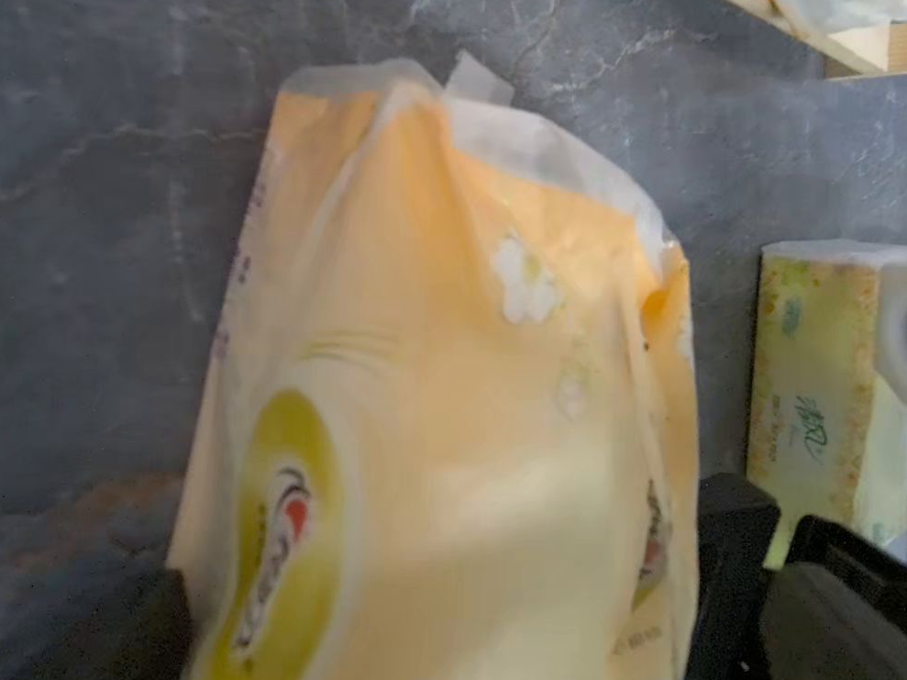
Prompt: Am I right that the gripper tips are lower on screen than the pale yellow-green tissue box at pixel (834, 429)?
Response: yes

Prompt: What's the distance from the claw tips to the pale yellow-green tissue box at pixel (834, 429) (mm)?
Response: roughly 195 millimeters

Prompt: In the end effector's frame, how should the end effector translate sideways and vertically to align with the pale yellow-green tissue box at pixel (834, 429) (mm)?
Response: right: 139 millimeters, then down: 73 millimeters

